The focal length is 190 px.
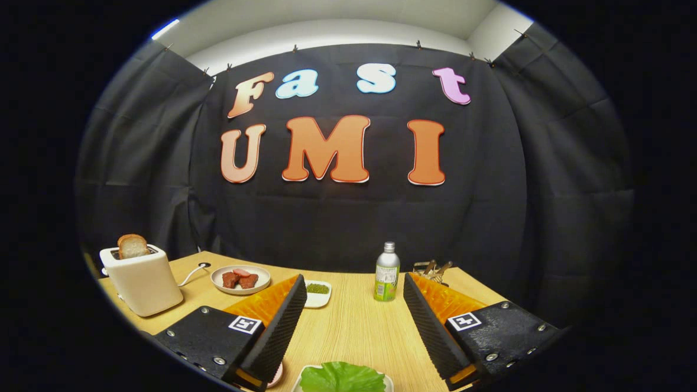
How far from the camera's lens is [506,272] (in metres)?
0.65

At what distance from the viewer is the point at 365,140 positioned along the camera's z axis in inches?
30.02

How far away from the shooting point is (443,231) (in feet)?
2.34

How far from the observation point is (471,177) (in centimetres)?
70.8

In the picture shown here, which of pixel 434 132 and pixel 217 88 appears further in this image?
pixel 217 88

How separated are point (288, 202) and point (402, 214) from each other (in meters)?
0.48

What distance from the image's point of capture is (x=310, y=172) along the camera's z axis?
2.592ft

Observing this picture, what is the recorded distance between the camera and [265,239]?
0.82m

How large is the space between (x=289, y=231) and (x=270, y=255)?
0.18 m

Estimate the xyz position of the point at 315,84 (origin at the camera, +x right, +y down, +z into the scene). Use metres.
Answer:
(-0.168, -0.639, 0.810)

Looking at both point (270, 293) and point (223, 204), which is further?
point (223, 204)

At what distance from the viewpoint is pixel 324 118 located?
2.606 ft

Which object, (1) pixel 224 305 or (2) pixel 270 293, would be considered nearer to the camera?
(2) pixel 270 293

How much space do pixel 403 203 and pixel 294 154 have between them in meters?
0.51

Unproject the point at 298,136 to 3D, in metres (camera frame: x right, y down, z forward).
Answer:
(-0.223, -0.304, 0.800)

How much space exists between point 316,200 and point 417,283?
68.6 cm

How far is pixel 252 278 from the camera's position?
494mm
